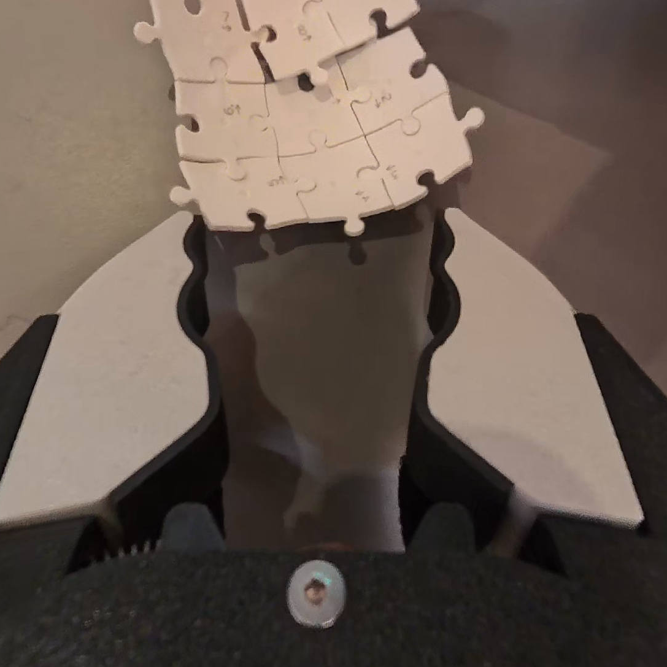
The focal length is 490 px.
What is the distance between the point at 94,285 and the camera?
0.314 feet

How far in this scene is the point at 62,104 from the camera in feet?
0.444

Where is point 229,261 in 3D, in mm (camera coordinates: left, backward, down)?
(32, -145, -23)

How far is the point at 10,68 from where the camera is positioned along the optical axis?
0.132m

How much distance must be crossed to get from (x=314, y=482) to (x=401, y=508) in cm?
2.7

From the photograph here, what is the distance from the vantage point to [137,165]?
14.0 cm

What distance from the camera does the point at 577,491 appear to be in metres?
0.067

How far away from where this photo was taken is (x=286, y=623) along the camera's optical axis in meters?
0.053

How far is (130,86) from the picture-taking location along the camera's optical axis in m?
0.138

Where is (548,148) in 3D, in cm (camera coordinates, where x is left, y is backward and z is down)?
(-7.4, -16.2, -6.5)

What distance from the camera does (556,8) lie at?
0.532 ft

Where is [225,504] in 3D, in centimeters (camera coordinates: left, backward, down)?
(3.1, -14.7, 4.5)

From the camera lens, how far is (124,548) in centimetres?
7.0

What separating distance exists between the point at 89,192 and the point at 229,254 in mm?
44

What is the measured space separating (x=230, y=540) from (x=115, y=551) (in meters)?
0.082
